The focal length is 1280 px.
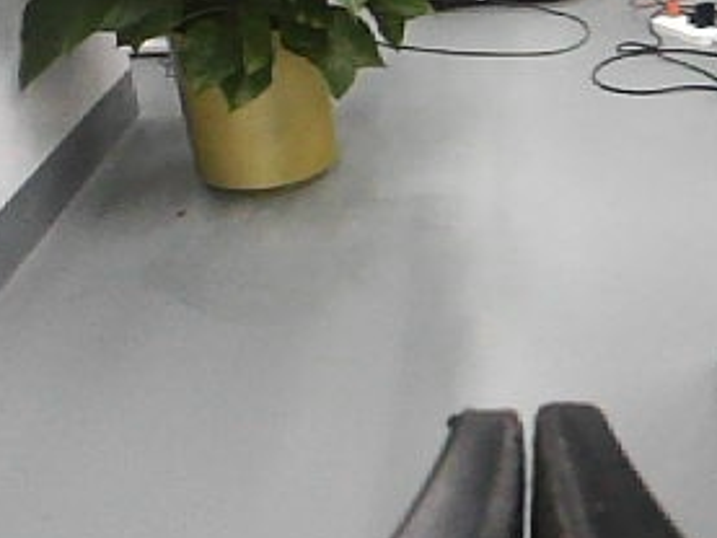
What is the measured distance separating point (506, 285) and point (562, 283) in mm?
96

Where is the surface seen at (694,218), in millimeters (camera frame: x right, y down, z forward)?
(605, -89, 2264)

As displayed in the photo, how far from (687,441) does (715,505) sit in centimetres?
13.5

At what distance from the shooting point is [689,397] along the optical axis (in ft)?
5.88

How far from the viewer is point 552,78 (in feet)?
9.90

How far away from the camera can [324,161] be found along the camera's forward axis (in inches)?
102.54

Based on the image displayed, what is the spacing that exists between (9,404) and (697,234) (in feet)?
3.78

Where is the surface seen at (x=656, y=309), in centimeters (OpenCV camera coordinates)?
(47.9, 6.7, 204.1)

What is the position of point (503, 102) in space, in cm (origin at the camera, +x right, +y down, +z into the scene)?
(32.9, -38.3, 290.4)

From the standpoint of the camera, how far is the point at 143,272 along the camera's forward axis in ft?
7.56

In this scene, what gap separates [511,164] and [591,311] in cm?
62.4

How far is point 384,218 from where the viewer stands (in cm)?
240.5

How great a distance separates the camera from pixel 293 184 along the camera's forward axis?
2.58 meters

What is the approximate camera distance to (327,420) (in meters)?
1.84

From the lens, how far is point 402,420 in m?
1.81

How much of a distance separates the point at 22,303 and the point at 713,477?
121.7 centimetres

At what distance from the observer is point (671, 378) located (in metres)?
1.84

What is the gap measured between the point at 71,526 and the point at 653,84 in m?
1.76
